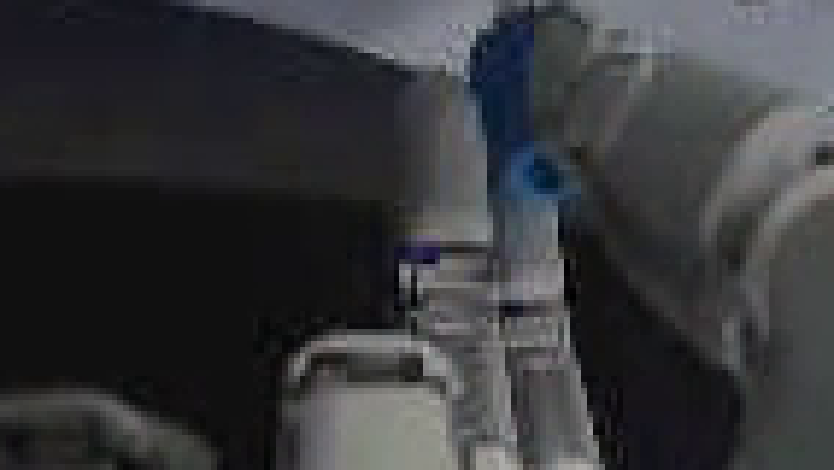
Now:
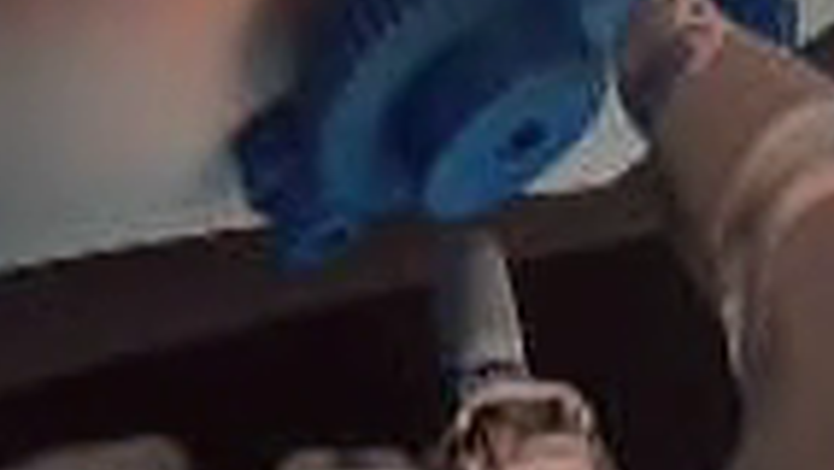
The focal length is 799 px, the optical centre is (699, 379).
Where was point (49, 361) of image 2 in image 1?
[125, 159]
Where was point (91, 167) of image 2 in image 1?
out of view
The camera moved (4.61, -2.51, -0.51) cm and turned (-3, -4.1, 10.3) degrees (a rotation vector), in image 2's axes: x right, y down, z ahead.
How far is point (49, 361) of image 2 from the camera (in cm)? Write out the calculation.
In image 1: (125, 159)
Lens distortion: too large to triangulate
Depth by eye ≈ 19.1 cm
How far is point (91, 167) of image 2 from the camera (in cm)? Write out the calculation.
In image 1: out of view, so can't triangulate
Depth by eye ≈ 11.3 cm
